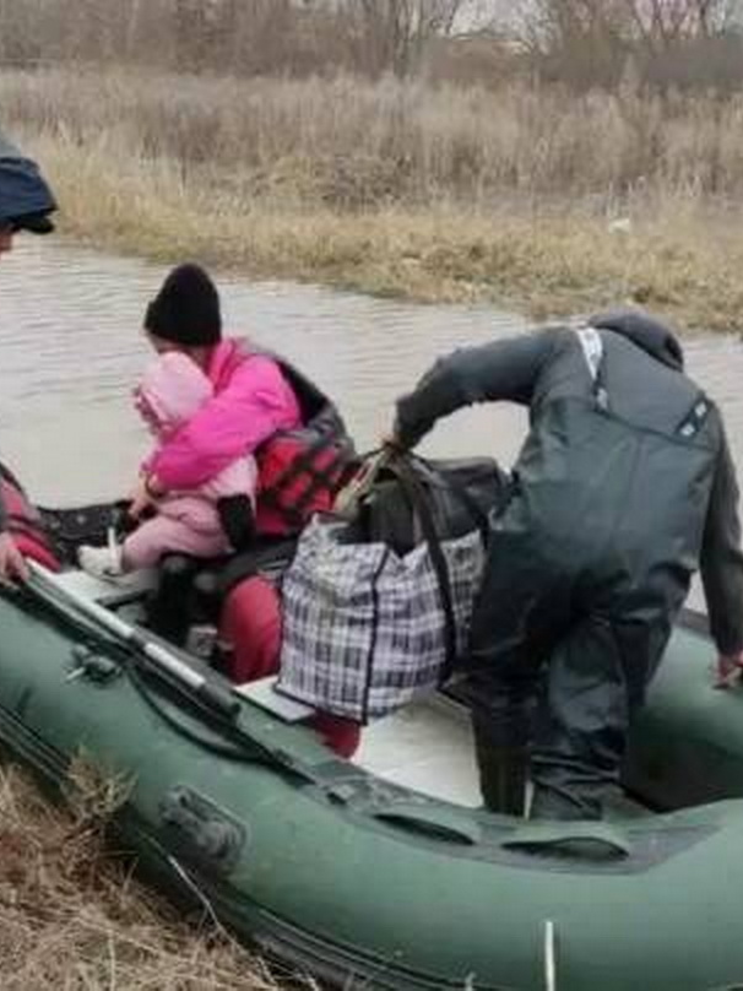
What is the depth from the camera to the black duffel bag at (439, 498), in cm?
345.3
